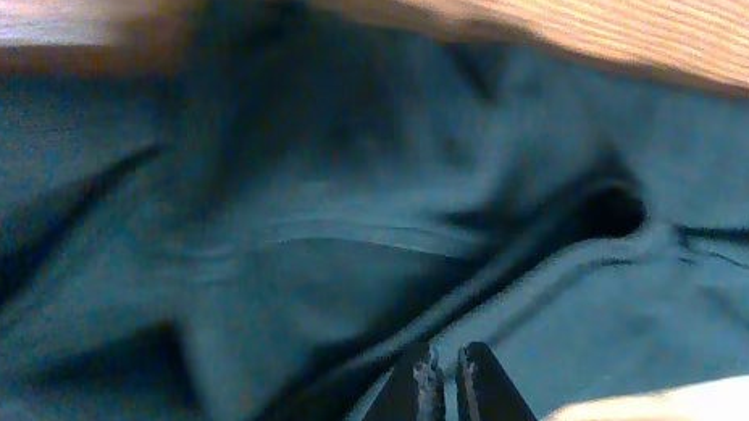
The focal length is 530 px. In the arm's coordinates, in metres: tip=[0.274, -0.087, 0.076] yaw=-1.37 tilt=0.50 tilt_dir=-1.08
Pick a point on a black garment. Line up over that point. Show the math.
Black garment: pixel (378, 189)
Where the gripper would land: (333, 226)
Gap right in the image: about 0.013 m
Gap up in the image: about 0.012 m
Image right, in the arm's axes = (cos(yaw), sin(yaw)) = (cos(-1.37), sin(-1.37)) = (0.199, -0.980)
Image up, in the arm's axes = (-sin(yaw), cos(yaw)) = (0.980, 0.199)
Move = gap right * image right + gap up * image up = 0.013 * (0.199, -0.980) + 0.012 * (0.980, 0.199) = (0.014, -0.010) m
Target = tip + move = (0.274, -0.087) + (0.014, -0.010) = (0.288, -0.097) m
Distance to move = sqrt(0.014^2 + (-0.010)^2) = 0.017 m
Lined up before moving (within 0.02 m)? 0.017 < 0.02, so yes
